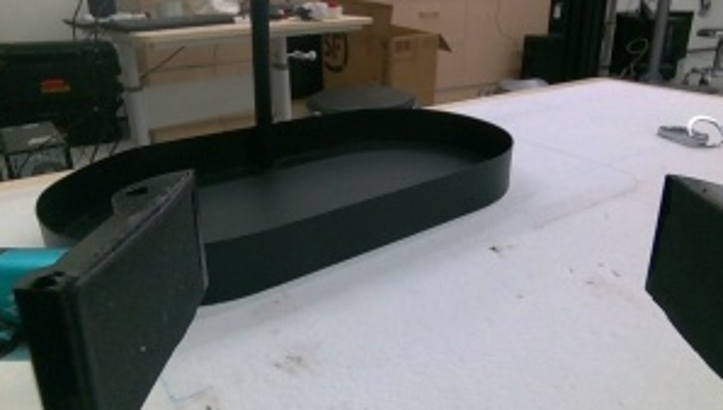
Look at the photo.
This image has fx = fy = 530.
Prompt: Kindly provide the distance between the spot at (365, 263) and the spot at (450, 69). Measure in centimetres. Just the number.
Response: 305.2

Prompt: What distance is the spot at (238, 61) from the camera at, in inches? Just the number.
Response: 76.7

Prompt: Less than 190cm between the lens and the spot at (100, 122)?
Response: No.

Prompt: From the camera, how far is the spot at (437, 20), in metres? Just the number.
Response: 2.972

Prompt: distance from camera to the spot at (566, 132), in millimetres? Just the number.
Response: 480

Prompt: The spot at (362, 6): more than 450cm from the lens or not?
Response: No.

